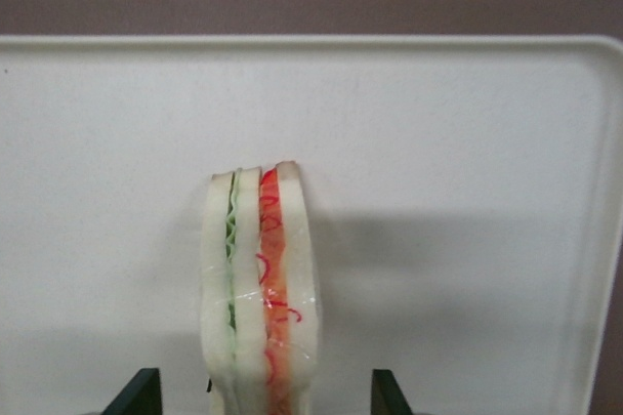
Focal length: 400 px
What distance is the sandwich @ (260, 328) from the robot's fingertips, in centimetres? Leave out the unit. 3.1
